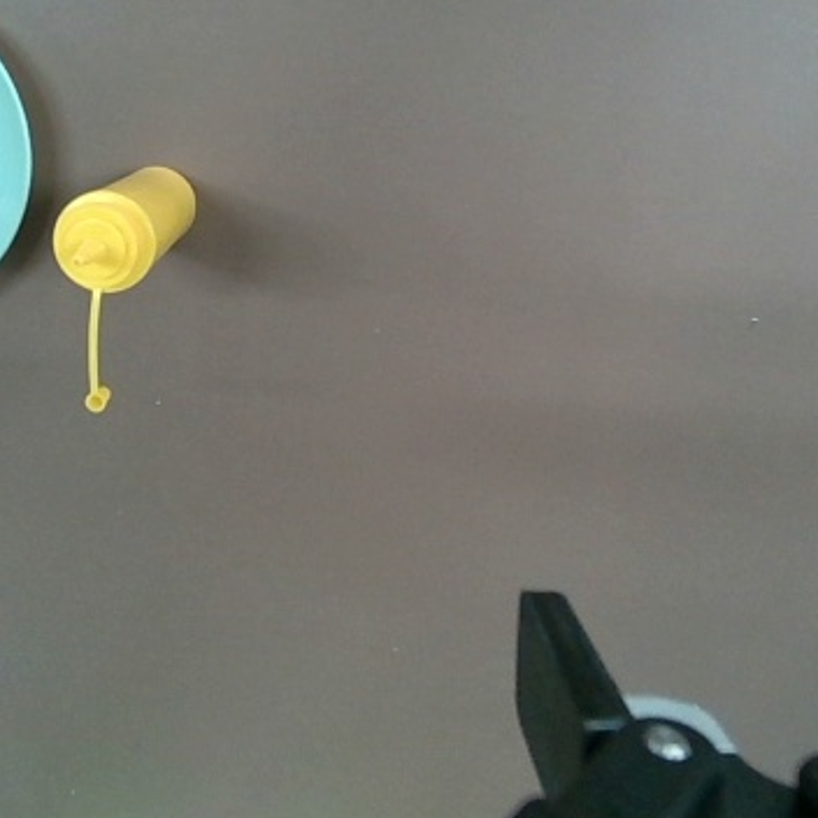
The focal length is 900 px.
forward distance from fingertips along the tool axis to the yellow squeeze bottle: 25 cm
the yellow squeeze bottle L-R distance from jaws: Left: 8 cm
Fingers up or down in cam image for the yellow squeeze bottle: Up
